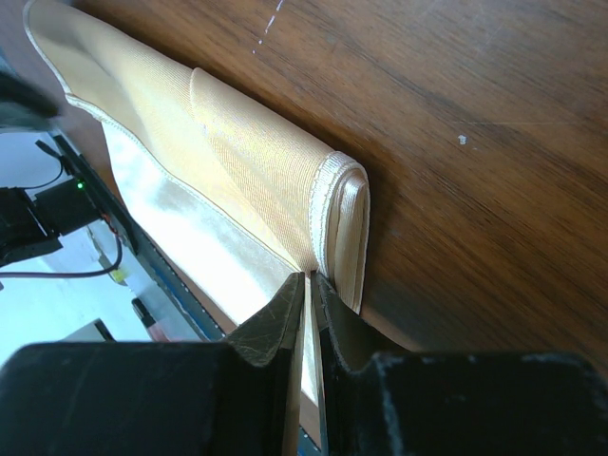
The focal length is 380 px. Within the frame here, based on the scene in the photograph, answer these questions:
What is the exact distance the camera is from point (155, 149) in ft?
0.637

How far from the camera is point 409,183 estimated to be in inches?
3.79

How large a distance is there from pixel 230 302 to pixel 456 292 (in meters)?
0.185

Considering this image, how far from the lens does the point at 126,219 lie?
456 mm

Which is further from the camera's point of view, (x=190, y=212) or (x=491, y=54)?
(x=190, y=212)

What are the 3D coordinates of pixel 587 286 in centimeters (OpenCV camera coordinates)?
(5.6, 1.1, 7.5)

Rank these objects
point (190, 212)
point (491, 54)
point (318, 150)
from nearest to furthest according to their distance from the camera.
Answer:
point (491, 54), point (318, 150), point (190, 212)

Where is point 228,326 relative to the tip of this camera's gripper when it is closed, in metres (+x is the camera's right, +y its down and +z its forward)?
(-0.077, 0.069, 0.204)

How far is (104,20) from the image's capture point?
19.0 centimetres

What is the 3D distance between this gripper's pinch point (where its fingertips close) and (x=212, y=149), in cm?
6.5

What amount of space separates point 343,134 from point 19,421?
92 millimetres

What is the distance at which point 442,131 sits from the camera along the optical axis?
0.082 meters

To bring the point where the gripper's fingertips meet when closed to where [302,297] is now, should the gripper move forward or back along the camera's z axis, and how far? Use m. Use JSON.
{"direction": "back", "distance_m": 0.028}

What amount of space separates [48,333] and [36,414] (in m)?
2.870

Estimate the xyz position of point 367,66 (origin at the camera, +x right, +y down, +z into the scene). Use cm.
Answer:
(1.3, -3.9, 8.7)

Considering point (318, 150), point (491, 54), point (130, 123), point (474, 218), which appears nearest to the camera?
point (491, 54)

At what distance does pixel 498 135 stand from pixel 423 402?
60 millimetres

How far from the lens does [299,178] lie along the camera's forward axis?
119 millimetres

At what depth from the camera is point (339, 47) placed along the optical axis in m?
0.090

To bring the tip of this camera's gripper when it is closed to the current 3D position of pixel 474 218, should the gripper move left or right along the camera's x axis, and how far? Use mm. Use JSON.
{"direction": "right", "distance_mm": 40}

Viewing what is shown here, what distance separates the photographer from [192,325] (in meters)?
0.477

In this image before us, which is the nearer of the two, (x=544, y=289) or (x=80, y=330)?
(x=544, y=289)

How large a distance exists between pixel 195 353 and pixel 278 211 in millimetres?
108

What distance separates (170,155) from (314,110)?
0.105 m

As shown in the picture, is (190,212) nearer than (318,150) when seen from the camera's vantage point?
No

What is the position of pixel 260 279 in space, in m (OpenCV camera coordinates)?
(-0.028, 0.025, 0.206)

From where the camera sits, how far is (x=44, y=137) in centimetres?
54.7
